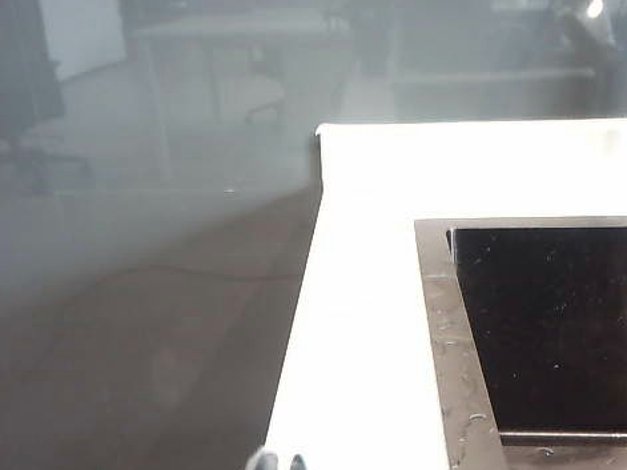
(1) what is distance of pixel (x=5, y=406) to the camera
(Unit: cm) Reply in plain English.
Solution: 72 centimetres, roughly.
(2) what is distance of pixel (x=397, y=457) to the camera
(Unit: cm) Reply in plain English.
Solution: 25 centimetres, roughly.
(3) what is distance of pixel (x=442, y=208) to the camera
(Unit: cm) Reply in plain English.
Solution: 54 centimetres, roughly.
(4) what is distance of pixel (x=197, y=350) to the camera
(Unit: cm) Reply in plain English.
Solution: 69 centimetres, roughly.
(5) what is distance of pixel (x=374, y=144) to the camera
(Unit: cm) Reply in plain English.
Solution: 59 centimetres, roughly.
(6) what is distance of pixel (x=400, y=25) to the camera
(Unit: cm) Reply in plain English.
Solution: 56 centimetres, roughly.
(7) What distance is pixel (x=338, y=57) from the camera at (cm)? Reply in plain English.
Solution: Approximately 57 centimetres.
(8) How far from pixel (x=397, y=457) is pixel (x=338, y=57) (cm)? Reply in plain English.
Solution: Around 41 centimetres.
